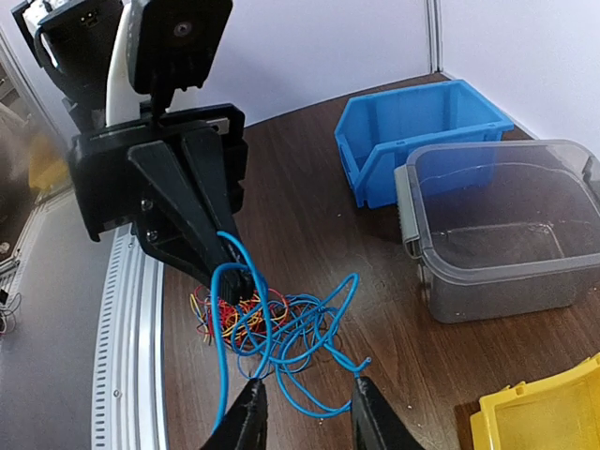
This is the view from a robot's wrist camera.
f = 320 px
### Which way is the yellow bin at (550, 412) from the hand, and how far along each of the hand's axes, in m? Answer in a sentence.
The move that takes the tool tip to the yellow bin at (550, 412), in its own frame, is 0.250 m right, 0.178 m down and 0.058 m forward.

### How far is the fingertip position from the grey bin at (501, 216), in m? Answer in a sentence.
The grey bin at (501, 216) lies roughly 0.388 m from the fingertips.

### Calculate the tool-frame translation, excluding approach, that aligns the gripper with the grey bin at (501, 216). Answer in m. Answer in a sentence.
The sideways and vertical offset from the gripper's axis to the grey bin at (501, 216) is 0.260 m right and 0.053 m down.

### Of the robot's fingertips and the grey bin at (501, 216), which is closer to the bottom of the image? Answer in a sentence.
The robot's fingertips are closer to the bottom edge than the grey bin at (501, 216).

